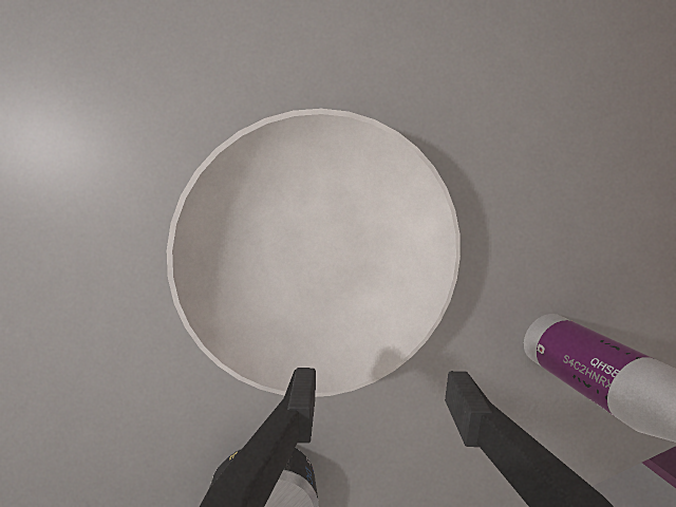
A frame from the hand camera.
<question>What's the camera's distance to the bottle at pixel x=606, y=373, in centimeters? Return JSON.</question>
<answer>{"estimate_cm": 22.6}</answer>
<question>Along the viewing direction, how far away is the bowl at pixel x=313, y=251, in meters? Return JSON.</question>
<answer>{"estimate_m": 0.237}</answer>
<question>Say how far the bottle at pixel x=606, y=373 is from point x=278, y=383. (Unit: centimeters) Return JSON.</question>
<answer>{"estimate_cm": 22.7}</answer>
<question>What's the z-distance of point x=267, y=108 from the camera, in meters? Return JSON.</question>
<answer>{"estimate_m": 0.214}</answer>
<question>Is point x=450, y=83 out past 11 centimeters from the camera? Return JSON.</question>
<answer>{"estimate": true}</answer>
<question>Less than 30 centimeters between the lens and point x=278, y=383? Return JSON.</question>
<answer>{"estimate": true}</answer>
